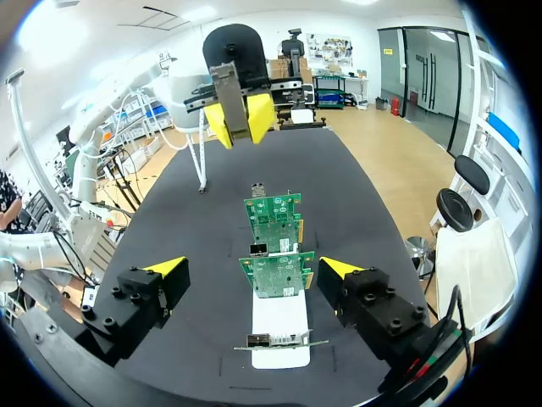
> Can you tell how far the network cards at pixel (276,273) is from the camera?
16.4cm
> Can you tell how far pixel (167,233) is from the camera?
37.8cm
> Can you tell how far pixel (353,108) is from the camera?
323.6cm
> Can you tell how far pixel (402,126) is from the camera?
240.2cm
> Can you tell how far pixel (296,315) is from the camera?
20.9cm
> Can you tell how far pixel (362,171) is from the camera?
44.0cm
